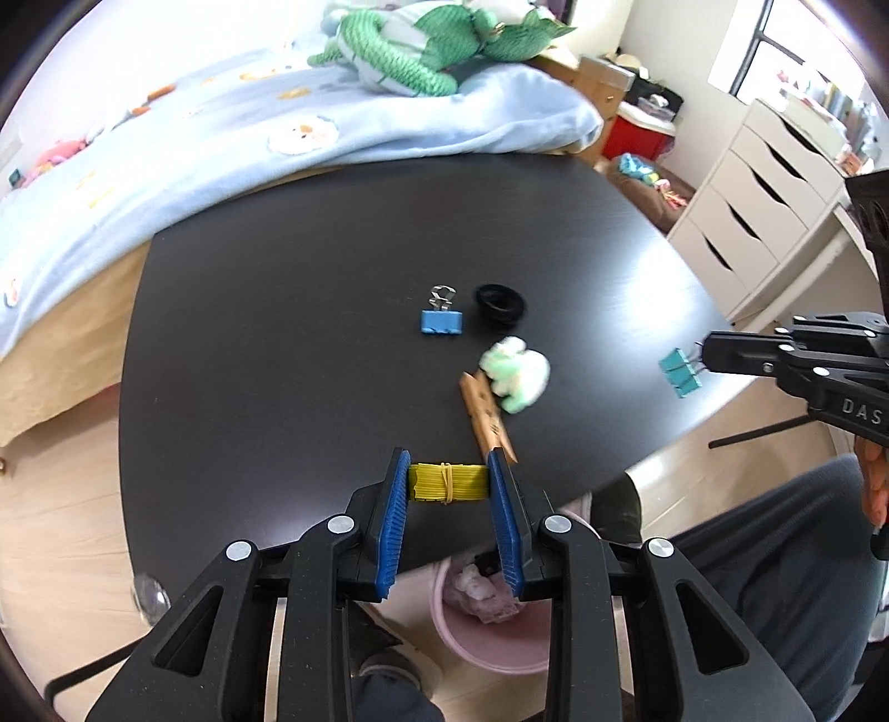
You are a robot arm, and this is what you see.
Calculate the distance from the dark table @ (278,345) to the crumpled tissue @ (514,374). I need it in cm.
16.0
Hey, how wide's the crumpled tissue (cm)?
3.9
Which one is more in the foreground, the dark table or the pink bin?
dark table
